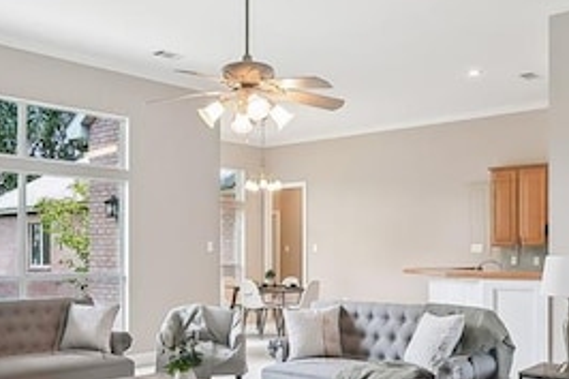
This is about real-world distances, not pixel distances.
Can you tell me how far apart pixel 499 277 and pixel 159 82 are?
4.04m

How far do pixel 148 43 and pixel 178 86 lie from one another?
4.33 feet

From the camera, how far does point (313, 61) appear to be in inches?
291

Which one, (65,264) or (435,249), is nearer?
(65,264)

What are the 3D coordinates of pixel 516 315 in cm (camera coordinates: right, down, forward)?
(209, 116, 656)

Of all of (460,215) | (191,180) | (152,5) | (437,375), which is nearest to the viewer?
(437,375)

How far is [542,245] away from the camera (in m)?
9.08

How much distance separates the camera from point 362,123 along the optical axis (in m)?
10.6

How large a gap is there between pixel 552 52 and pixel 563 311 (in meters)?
2.10

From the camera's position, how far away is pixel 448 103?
9405mm

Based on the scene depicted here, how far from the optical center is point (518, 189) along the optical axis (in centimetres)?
924

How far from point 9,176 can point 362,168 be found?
5.89 m

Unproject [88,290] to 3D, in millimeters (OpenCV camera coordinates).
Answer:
(-2025, 1040, 7145)

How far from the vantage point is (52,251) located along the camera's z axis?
269 inches

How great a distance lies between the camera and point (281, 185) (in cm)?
1185

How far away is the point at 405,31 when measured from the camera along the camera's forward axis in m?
6.46

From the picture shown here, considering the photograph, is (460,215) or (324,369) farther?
(460,215)

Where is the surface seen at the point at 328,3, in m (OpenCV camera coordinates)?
(0.32, -1.43, 5.73)

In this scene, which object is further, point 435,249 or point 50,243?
point 435,249

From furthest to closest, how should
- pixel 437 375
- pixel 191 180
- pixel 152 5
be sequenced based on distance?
pixel 191 180 → pixel 152 5 → pixel 437 375

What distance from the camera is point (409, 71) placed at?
7836 millimetres

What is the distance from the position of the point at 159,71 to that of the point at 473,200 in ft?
15.4

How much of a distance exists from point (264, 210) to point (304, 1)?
6.72m
